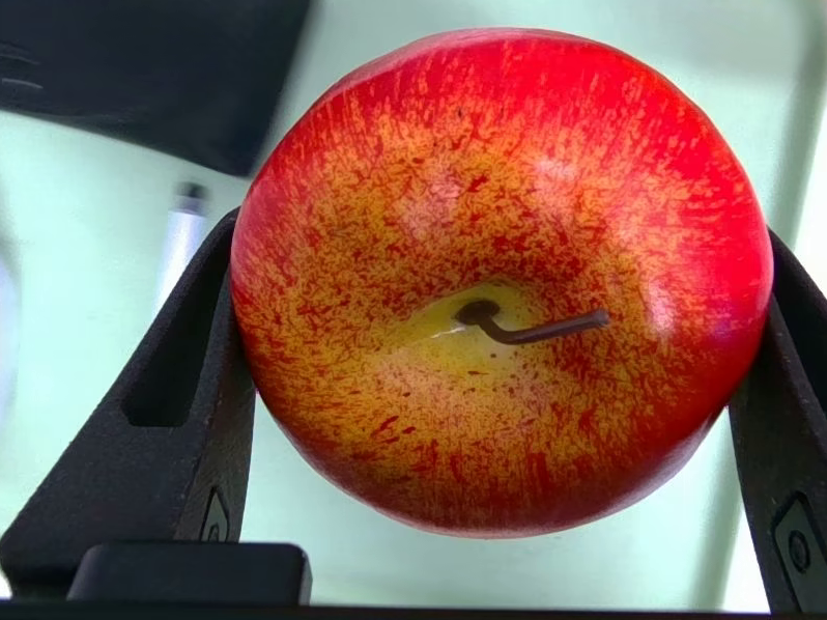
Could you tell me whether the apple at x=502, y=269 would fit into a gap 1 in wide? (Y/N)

N

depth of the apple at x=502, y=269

81 mm

